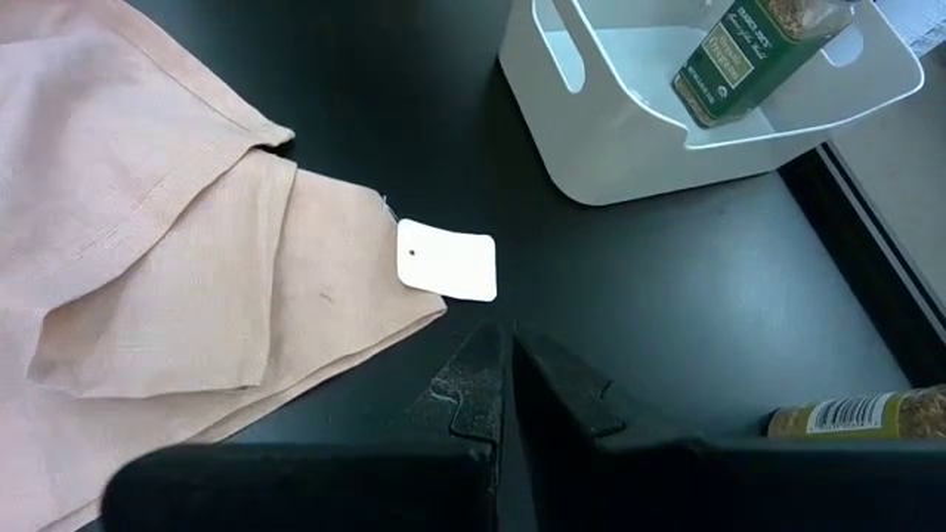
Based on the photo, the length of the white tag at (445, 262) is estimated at 4.8 centimetres.
